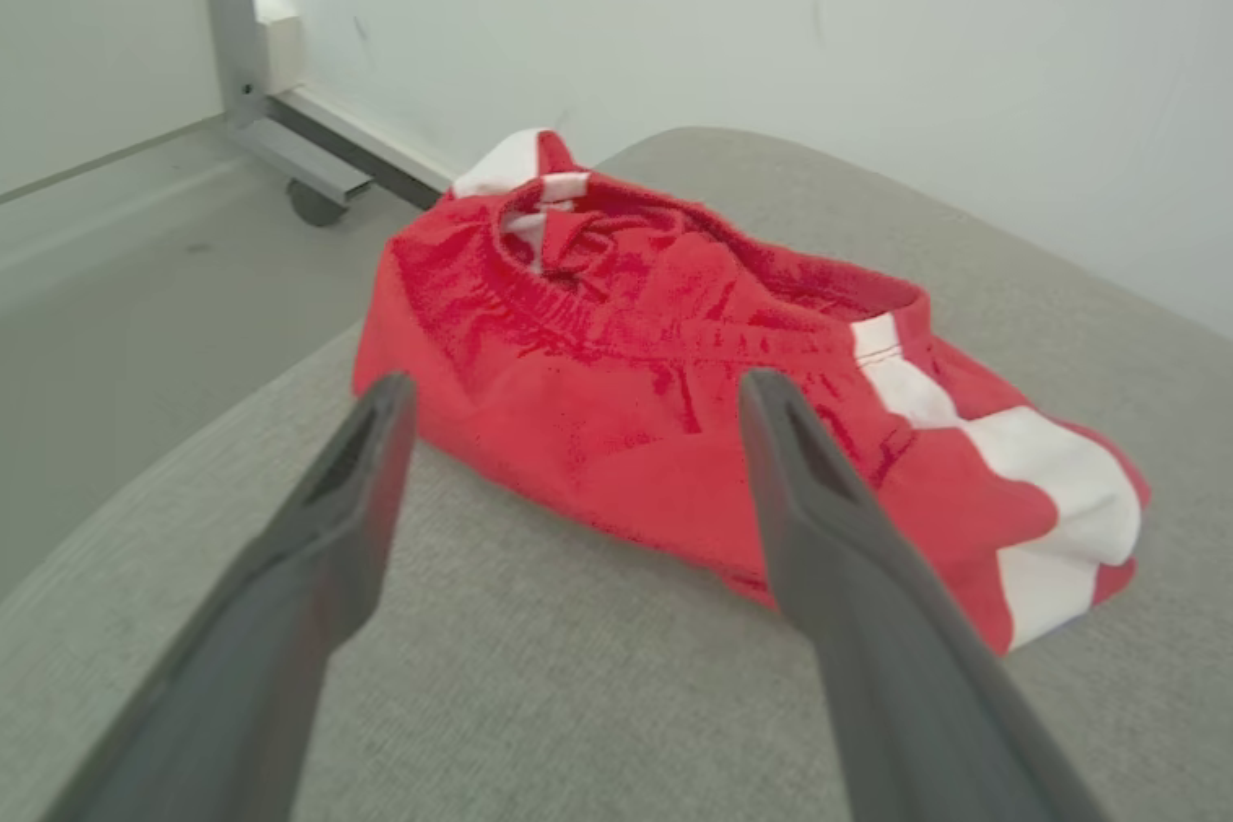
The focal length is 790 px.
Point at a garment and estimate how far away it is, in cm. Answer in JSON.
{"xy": [584, 306], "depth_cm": 28.4}
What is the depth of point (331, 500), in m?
0.083
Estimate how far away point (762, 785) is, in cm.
19.2
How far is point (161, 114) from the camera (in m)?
0.818
